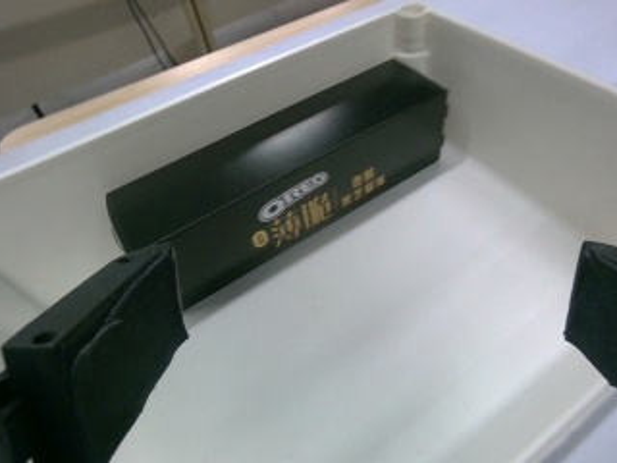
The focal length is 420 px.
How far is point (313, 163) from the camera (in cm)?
21.1
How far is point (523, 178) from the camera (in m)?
0.24
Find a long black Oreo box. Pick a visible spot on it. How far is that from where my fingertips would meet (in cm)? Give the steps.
Where the fingertips would meet: at (367, 259), depth ~ 11.4 cm
Long black Oreo box: at (236, 201), depth ~ 19.8 cm
Ahead = object depth - fingertip depth = 19.8 - 11.4 = 8.4 cm
Right of the fingertips ~ -5.5 cm
Down from the fingertips ~ -2.2 cm
Distance = sqrt(ahead**2 + right**2 + down**2) = sqrt(8.4**2 + (-5.5)**2 + (-2.2)**2) = 10.3 cm
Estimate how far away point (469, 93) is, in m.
0.25
